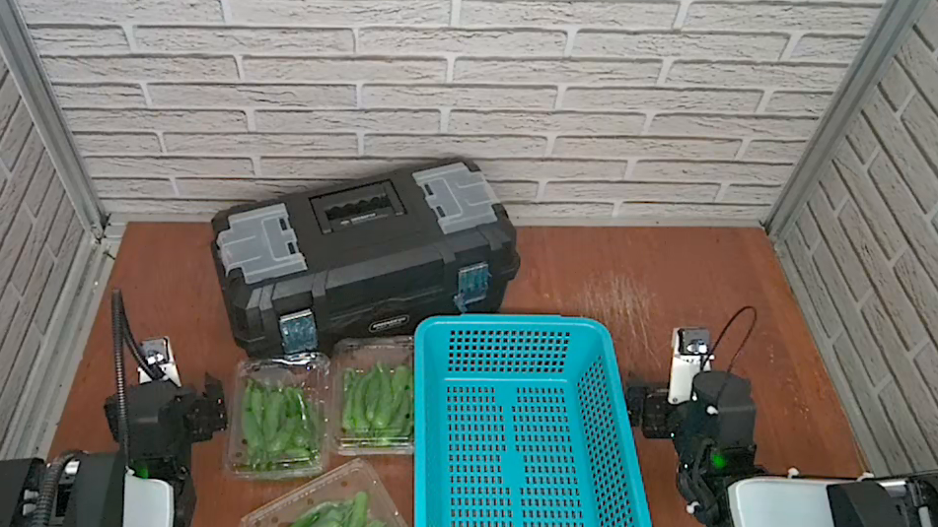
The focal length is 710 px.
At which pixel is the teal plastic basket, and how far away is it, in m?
(527, 462), 0.949 m
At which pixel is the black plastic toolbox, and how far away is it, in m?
(372, 258), 0.956 m
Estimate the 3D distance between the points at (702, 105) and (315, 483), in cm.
80.5
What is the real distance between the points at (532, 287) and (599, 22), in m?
0.404
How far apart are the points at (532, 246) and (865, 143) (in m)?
0.506
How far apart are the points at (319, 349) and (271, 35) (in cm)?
44.9
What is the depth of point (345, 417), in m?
0.979
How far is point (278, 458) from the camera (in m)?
0.922
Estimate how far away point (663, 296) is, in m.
1.139
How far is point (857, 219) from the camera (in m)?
1.063
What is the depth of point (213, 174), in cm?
120.0
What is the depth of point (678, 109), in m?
1.106
